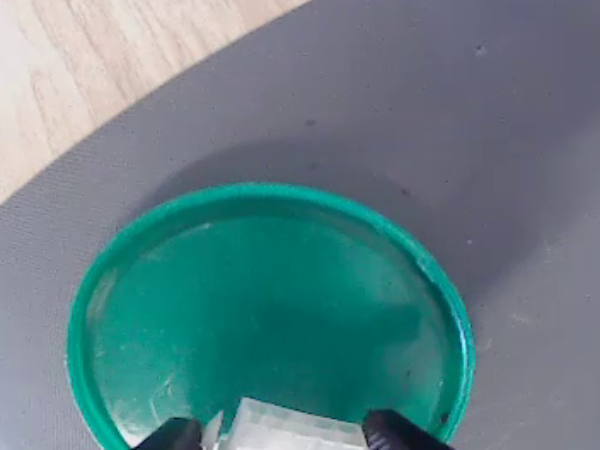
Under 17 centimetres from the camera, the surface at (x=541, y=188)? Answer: Yes
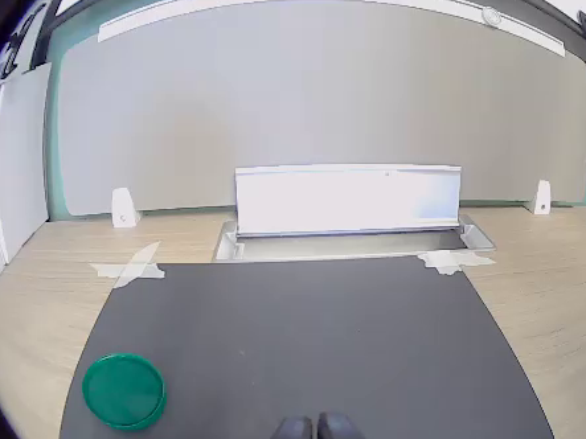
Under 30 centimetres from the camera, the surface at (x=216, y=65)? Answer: No
